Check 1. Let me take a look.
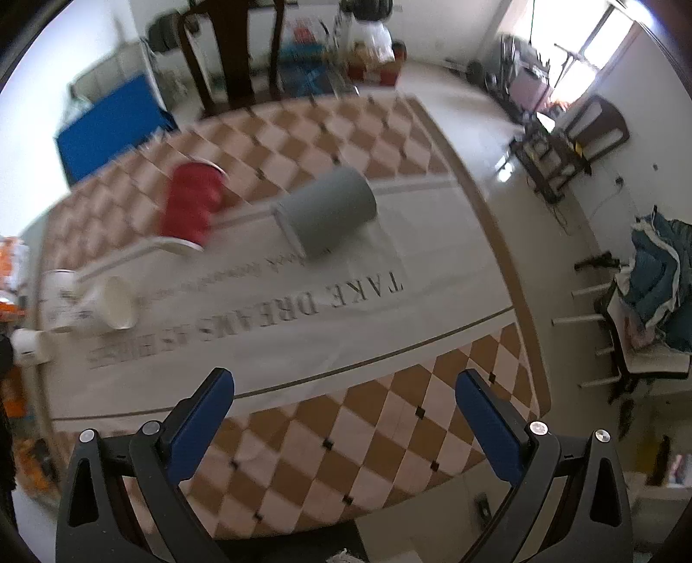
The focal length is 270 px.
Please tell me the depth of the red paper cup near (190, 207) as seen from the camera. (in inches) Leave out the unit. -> 11.1
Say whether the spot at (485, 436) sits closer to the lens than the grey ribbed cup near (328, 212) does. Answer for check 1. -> Yes
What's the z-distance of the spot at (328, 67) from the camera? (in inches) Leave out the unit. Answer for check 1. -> 52.9
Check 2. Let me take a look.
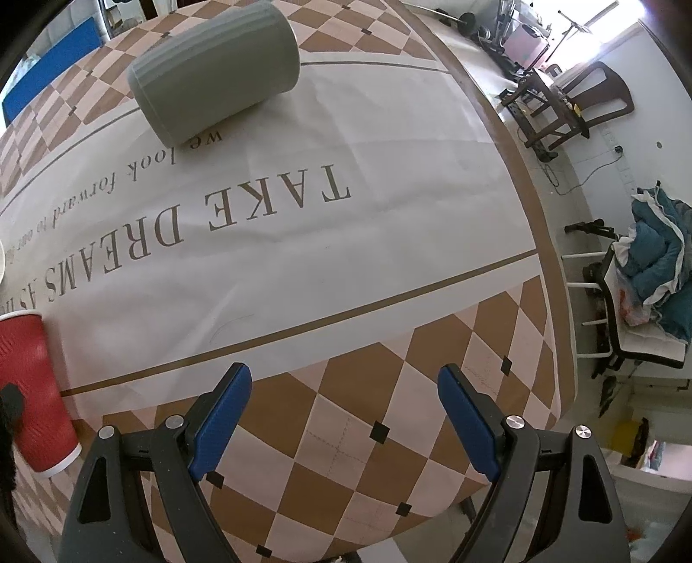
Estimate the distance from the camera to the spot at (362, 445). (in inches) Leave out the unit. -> 6.3
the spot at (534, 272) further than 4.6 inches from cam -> Yes
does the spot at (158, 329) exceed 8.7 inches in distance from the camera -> No
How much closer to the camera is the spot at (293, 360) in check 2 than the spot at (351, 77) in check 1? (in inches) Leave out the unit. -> 53.1
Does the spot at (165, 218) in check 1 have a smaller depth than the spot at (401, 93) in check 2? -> No
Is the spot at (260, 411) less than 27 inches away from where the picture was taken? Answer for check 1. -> Yes
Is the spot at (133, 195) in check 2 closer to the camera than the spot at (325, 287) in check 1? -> Yes
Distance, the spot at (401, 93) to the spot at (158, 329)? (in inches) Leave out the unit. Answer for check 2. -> 10.9
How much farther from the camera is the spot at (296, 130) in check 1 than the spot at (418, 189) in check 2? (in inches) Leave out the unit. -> 8.6
